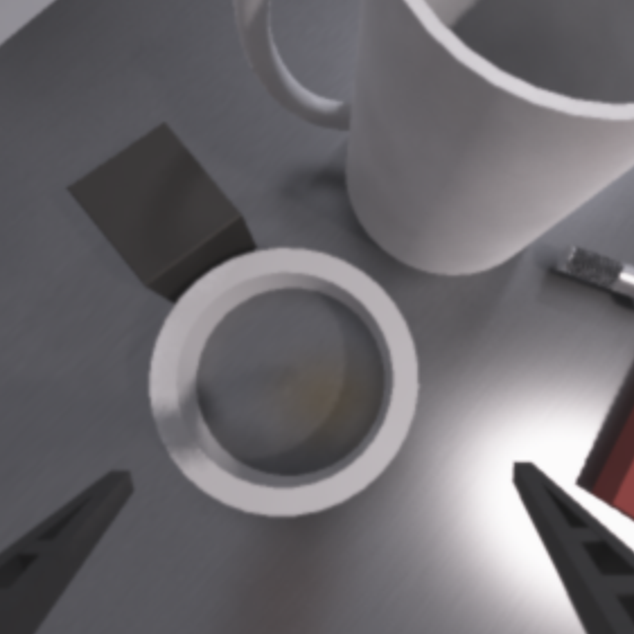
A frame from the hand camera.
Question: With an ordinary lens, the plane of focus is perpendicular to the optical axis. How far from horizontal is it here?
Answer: Roughly 10 degrees

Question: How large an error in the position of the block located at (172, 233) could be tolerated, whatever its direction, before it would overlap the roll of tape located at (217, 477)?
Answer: Roughly 0.5 cm

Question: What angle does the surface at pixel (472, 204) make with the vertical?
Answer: Roughly 0 degrees

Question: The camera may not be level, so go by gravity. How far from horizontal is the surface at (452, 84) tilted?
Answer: Roughly 90 degrees

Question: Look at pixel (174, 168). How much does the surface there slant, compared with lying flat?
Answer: Roughly 0 degrees

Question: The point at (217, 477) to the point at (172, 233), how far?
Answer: Roughly 8.4 cm

